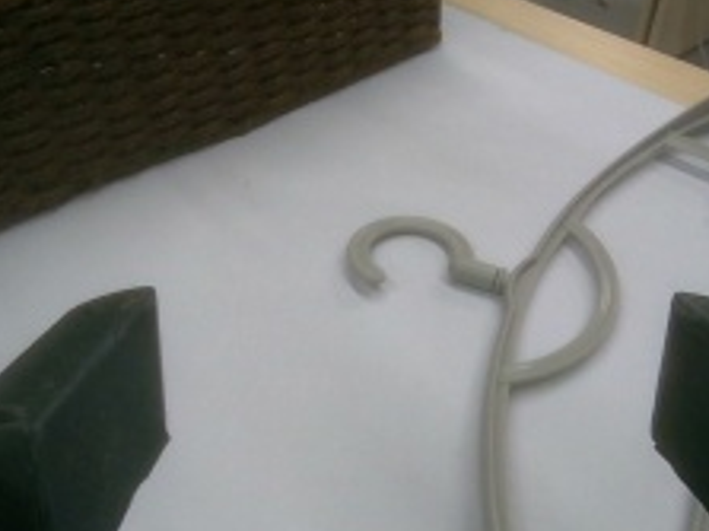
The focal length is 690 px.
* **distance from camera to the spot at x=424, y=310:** 33.6 cm.
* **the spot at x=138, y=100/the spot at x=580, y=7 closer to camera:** The spot at x=138, y=100.
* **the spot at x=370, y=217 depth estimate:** 38.8 cm.
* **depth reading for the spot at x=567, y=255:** 36.1 cm.
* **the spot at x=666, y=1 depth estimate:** 176.7 cm.
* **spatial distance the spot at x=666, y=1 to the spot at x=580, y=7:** 41.0 cm.
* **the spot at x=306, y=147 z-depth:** 44.1 cm.
